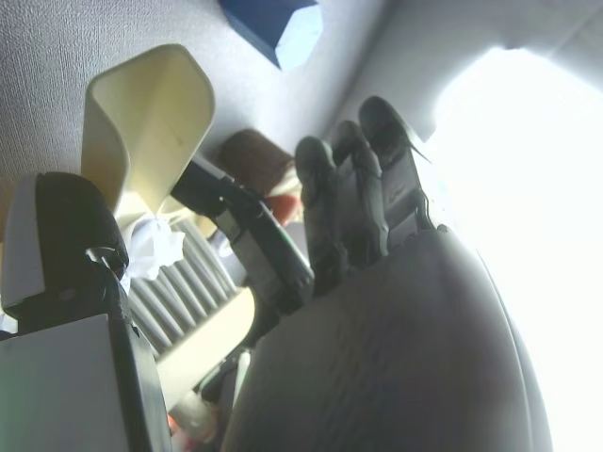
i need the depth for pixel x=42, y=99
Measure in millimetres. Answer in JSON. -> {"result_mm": 113}
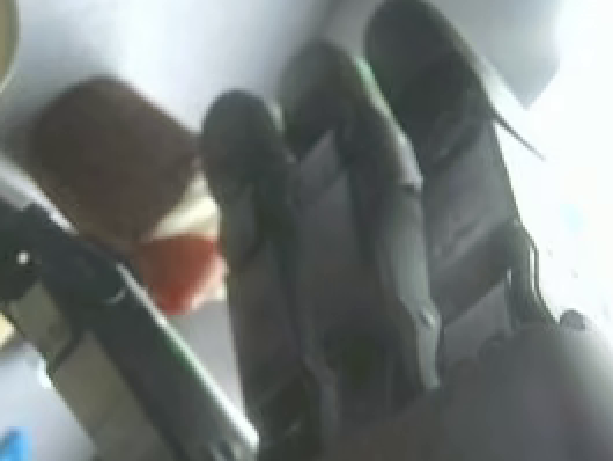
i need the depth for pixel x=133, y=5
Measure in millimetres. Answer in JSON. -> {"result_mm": 240}
